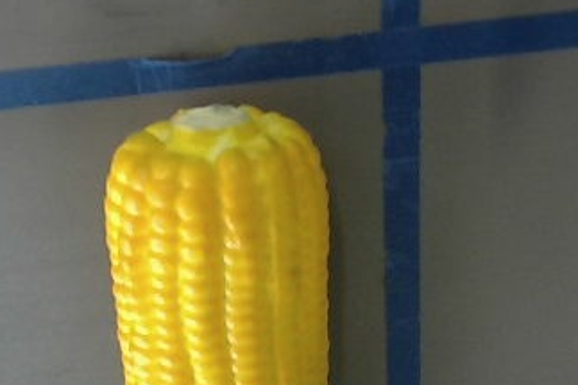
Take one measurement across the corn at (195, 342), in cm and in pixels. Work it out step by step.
Real span ≈ 4.9 cm
Endpoints: (120, 342), (326, 342)
Span in pixels = 326 − 120 = 206 px
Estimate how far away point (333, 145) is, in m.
0.215
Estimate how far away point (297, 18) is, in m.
0.203
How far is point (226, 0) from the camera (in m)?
0.200
